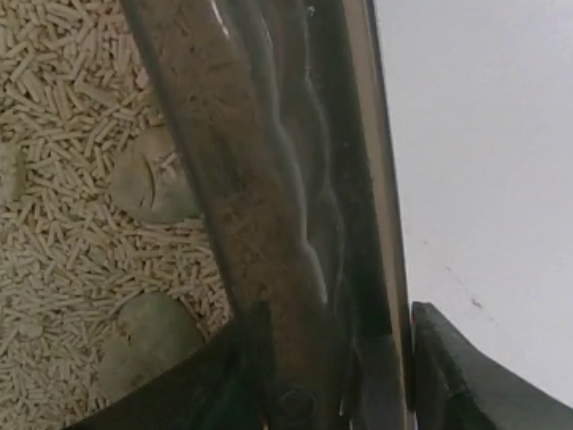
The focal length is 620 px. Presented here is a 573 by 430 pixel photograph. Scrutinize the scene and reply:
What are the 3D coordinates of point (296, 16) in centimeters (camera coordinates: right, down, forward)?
(0.1, -2.7, 8.5)

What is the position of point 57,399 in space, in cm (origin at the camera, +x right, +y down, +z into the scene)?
(-6.8, 5.5, 19.0)

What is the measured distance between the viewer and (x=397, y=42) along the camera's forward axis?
0.159 m

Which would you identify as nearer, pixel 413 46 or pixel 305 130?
pixel 305 130

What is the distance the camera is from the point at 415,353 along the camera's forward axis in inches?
4.79

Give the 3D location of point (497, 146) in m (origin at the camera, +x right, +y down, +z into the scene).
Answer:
(0.061, -0.020, 0.173)

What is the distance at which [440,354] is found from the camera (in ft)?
0.339

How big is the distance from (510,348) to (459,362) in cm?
12.1

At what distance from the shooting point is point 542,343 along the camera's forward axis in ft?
0.678

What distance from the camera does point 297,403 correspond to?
0.105m

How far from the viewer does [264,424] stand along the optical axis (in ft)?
0.409

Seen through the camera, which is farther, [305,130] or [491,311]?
[491,311]

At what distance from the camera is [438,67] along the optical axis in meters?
0.162

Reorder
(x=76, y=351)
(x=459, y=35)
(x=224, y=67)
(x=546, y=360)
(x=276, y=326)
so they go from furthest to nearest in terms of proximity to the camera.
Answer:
(x=546, y=360)
(x=76, y=351)
(x=459, y=35)
(x=276, y=326)
(x=224, y=67)

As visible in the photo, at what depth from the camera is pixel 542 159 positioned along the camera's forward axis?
0.175 meters

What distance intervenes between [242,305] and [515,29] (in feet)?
0.362

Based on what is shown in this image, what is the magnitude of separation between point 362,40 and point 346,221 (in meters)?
0.029

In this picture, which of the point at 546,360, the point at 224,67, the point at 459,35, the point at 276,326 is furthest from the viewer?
the point at 546,360

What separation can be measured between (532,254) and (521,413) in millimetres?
124

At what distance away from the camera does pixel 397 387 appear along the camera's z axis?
122 mm

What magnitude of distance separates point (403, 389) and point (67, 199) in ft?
0.324

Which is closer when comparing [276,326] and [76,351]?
[276,326]
